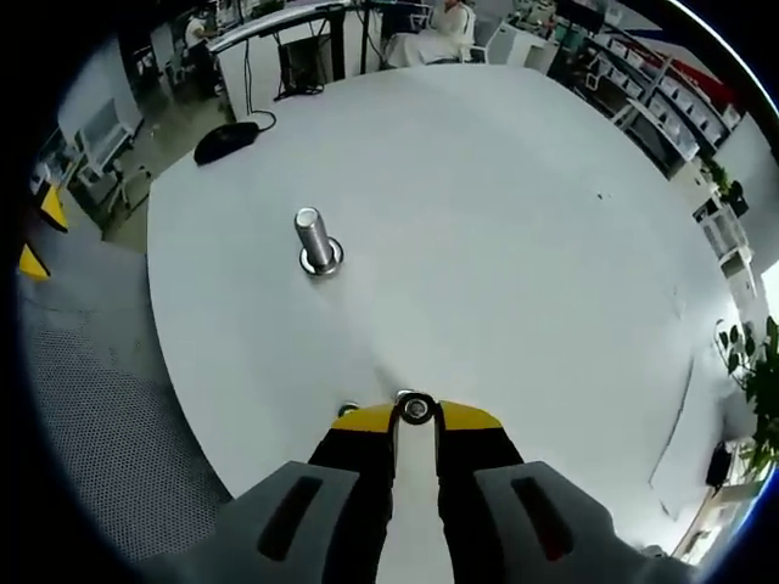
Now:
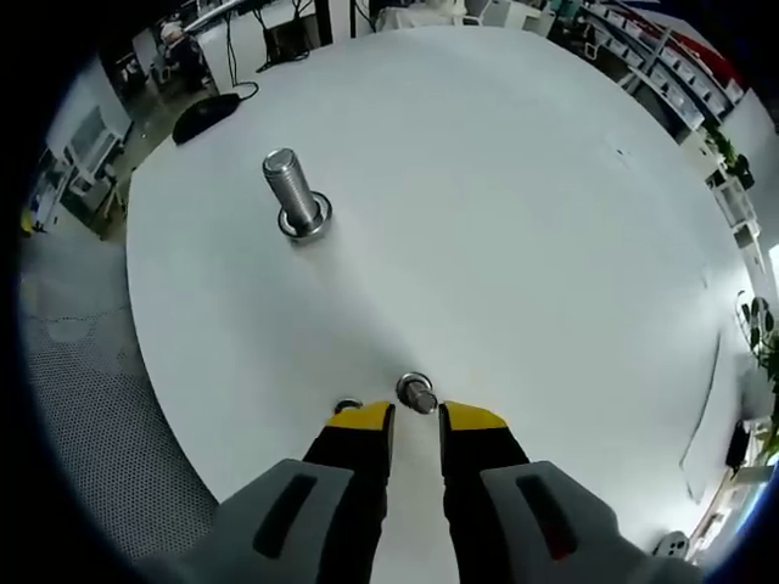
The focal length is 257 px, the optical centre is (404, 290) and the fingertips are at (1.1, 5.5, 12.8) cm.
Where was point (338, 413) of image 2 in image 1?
[341, 416]
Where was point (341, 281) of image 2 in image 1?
[350, 312]
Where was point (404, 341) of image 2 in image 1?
[401, 362]
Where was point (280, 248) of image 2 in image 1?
[297, 280]
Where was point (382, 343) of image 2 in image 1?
[382, 364]
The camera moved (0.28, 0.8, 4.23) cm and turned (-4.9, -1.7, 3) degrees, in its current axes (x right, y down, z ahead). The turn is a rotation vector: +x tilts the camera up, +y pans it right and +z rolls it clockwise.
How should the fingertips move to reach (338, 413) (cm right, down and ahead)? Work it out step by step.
Match in image 1: (341, 416)
Lens distortion: too large to triangulate
Estimated depth ≈ 12.9 cm
Right of the camera ≈ -3.7 cm
Down from the camera ≈ 6.9 cm
Offset = (right, down, depth) - fingertips = (-3.7, 6.9, 12.9) - (1.1, 5.5, 12.8) = (-4.8, 1.4, 0.1) cm
Would the fingertips close on that exact spot? maybe
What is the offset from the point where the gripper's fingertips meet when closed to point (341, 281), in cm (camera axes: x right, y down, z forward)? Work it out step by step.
Match in image 1: (350, 312)
Lens distortion: small
With the camera's turn undone = (350, 312) rotated by (4.9, 1.7, -3) degrees = (359, 292)
Parallax in x = 359 - 341 = 18 px
Pixels from centre = 359 - 404 = -45 px
Depth = (focal length · move right - pixels from centre · move ahead) / parallax = (257 · 0.28 - (-45) · 4.23) / 18 = (71.96 - (-190.35)) / 18 = 262.31 / 18 = 14.6 cm
Right of the camera = (x - centre x) · depth / focal length = (341 - 404) · 14.6 / 257 = -3.6 cm
Down from the camera = (y - centre y) · depth / focal length = (281 - 290) · 14.6 / 257 = -0.5 cm
Offset = (right, down, depth) - fingertips = (-3.6, -0.5, 14.6) - (1.1, 5.5, 12.8) = (-4.7, -6.0, 1.8) cm
Would the fingertips close on that exact spot? no
